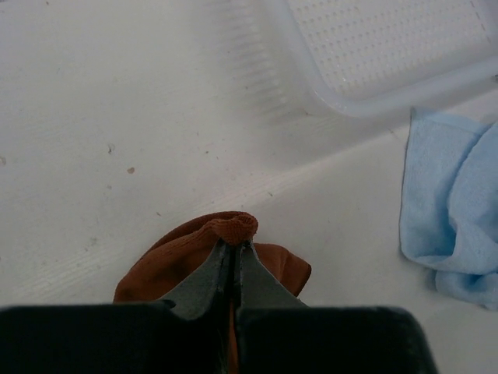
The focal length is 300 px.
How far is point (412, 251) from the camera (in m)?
0.310
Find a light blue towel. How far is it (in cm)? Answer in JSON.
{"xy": [448, 224], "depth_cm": 31.3}
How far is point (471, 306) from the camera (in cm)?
32.0
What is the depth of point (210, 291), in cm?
8.1
